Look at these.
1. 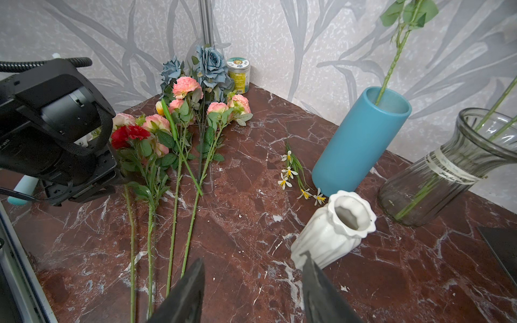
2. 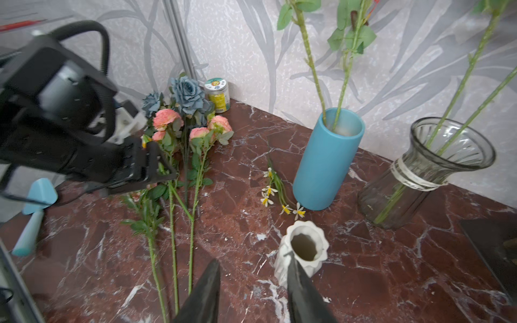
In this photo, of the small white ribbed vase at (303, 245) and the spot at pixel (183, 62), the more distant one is the spot at pixel (183, 62).
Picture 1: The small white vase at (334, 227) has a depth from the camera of 202 mm.
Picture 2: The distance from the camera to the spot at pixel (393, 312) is 320 mm.
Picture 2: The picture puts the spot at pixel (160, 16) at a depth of 621 mm.
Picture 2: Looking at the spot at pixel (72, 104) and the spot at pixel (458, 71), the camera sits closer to the spot at pixel (72, 104).
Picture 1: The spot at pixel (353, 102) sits 543 mm from the camera.
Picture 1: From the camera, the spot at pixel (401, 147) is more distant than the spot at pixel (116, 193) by 130 mm.
